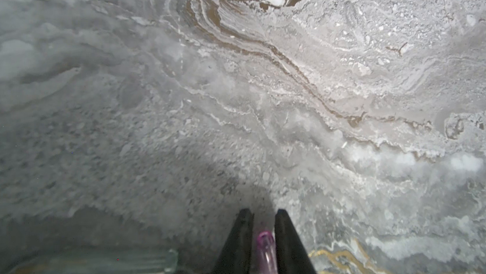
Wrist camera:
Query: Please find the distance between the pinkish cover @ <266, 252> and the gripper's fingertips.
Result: 1.3 cm
